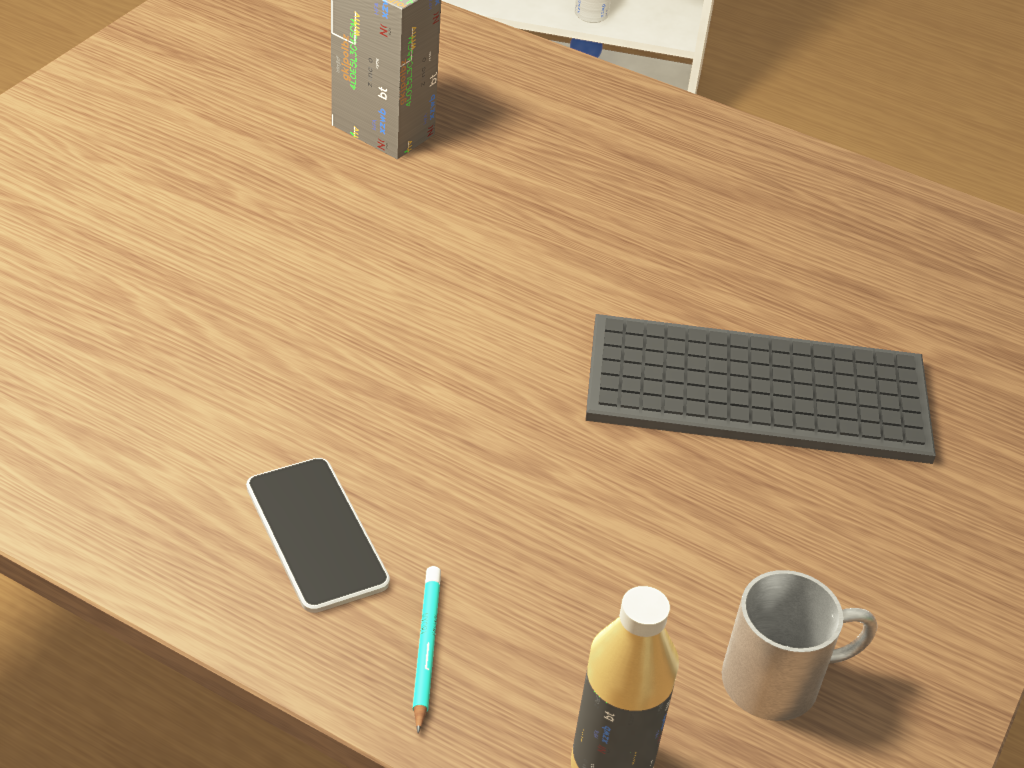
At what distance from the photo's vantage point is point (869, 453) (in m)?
1.348

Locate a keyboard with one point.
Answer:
[760,388]

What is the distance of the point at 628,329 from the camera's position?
1.422m

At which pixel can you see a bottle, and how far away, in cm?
[627,686], 100.2 cm

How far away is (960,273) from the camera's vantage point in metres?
1.546

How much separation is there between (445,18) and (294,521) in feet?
2.594

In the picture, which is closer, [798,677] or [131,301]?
[798,677]

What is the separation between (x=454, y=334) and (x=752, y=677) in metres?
0.453

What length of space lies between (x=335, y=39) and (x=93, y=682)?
3.151 feet

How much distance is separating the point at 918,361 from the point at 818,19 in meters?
2.175

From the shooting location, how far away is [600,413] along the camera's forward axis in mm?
1348

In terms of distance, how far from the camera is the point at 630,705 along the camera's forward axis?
1012 mm

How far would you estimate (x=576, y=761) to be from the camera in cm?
109.0

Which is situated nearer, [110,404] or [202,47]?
[110,404]

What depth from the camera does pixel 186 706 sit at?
2044mm

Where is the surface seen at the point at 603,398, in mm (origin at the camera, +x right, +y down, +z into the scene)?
(79, 13, 1355)

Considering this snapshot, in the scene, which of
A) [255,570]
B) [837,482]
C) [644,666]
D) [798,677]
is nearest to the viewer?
[644,666]

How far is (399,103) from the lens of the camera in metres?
1.563

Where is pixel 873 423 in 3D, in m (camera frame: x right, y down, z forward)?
(0.313, 0.034, 1.358)
